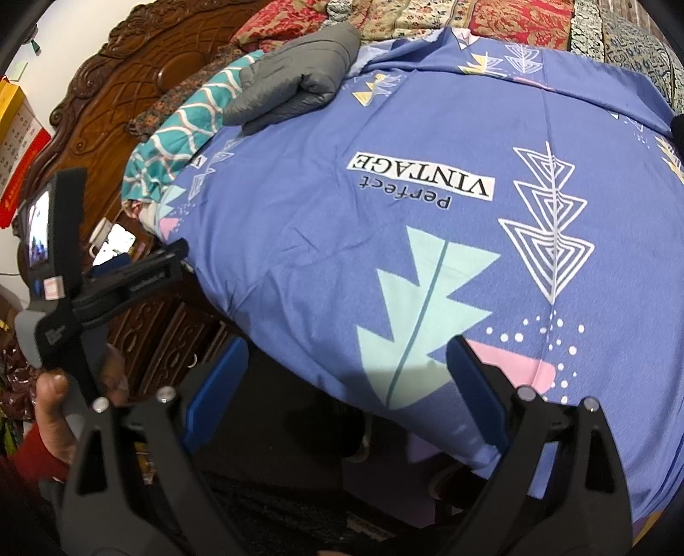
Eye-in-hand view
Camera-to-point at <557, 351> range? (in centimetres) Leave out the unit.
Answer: 14.9
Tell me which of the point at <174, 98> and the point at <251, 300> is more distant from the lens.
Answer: point at <174, 98>
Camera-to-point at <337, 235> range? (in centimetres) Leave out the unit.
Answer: 28.1
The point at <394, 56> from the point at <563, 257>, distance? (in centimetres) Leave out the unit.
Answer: 54.5
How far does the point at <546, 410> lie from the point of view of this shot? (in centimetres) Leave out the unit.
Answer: 5.7
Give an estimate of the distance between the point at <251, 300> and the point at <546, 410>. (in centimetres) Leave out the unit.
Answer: 30.0
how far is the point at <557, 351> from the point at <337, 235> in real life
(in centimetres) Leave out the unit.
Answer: 24.2
